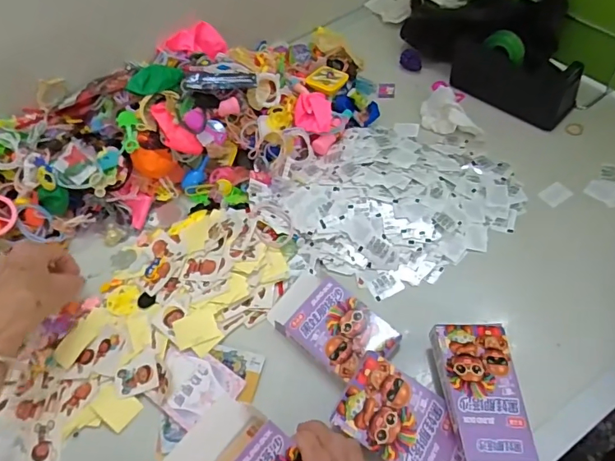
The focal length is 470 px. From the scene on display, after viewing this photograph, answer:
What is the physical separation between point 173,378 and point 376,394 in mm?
193

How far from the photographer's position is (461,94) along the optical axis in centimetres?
61.6

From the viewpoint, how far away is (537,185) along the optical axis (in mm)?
518

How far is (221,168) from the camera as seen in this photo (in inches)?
22.83

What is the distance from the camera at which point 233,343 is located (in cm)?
46.1

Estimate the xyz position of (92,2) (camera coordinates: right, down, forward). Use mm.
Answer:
(-310, -330, 696)

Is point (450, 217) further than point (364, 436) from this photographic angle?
Yes

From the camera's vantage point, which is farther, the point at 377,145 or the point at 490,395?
the point at 377,145

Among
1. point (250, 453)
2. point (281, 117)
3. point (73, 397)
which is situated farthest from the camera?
point (281, 117)

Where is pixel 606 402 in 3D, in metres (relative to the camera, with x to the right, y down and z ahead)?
(0.249, 0.143, 0.383)

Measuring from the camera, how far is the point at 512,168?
1.755 ft

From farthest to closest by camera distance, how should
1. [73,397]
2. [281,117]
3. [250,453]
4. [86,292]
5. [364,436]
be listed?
1. [281,117]
2. [86,292]
3. [73,397]
4. [364,436]
5. [250,453]

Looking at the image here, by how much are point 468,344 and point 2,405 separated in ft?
1.420

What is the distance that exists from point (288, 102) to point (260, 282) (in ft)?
0.740

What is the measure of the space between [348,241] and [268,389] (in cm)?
16.9

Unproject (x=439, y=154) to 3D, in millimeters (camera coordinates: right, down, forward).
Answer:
(154, -88, 545)

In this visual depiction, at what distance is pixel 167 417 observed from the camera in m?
0.431

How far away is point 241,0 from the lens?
0.788 meters

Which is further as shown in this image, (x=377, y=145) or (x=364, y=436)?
(x=377, y=145)

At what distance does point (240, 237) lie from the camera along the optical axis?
0.508 m

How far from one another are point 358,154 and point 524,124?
21.9cm

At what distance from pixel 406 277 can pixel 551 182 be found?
203 mm

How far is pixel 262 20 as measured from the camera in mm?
803
